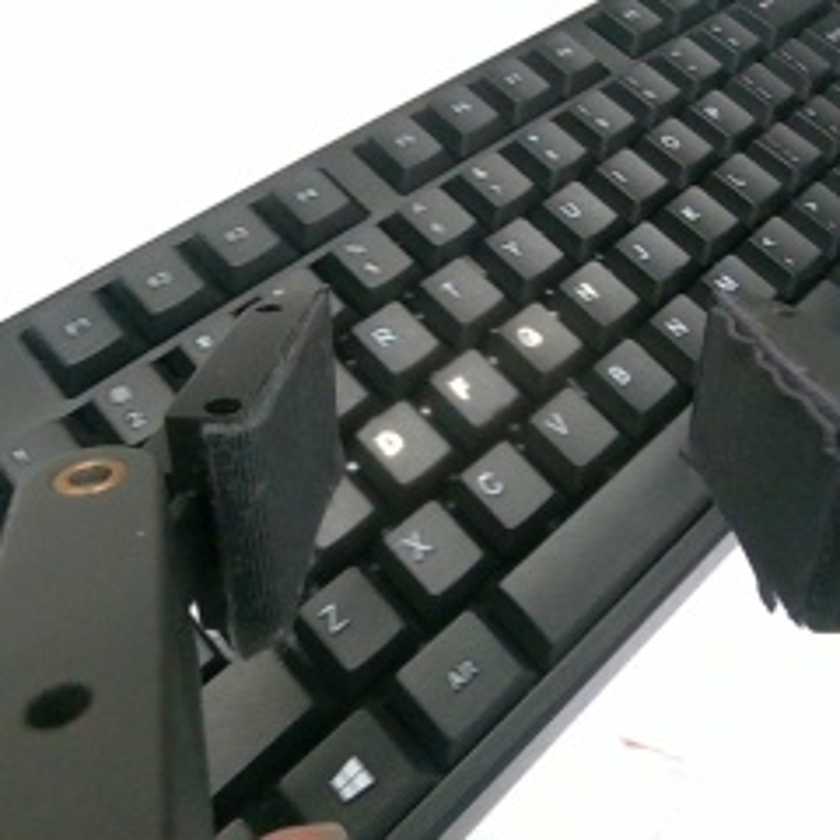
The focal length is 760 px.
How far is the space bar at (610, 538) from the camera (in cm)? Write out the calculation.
True span ~ 1.5 cm
Edge pixels: (583, 511), (642, 570)
Span in the image = sqrt((642 - 583)**2 + (570 - 511)**2) = 83 px
Depth = focal length * true span / span in the image = 760 * 1.5 / 83 = 13.7 cm
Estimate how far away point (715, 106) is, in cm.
19.8
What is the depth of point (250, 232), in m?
0.16
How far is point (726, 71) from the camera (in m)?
0.21
